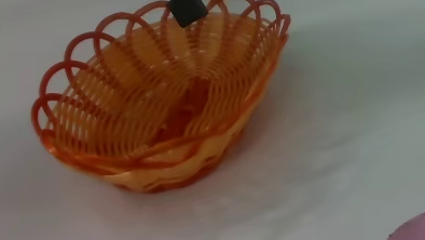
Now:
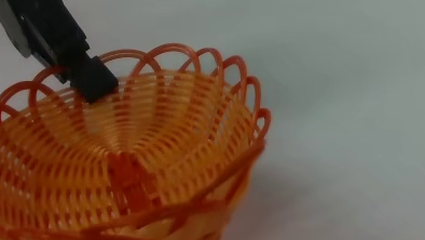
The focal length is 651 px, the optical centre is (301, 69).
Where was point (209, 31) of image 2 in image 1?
out of view
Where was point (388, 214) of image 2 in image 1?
out of view
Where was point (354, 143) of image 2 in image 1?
out of view
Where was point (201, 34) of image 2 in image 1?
out of view
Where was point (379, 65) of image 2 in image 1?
out of view
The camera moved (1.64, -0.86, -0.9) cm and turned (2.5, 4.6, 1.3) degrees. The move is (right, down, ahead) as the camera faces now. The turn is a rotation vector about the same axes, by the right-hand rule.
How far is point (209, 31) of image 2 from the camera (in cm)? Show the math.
Match in image 1: out of view, so can't triangulate
Depth: about 55.4 cm
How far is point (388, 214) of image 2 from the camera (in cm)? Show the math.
Match in image 1: out of view, so can't triangulate
Depth: about 33.1 cm
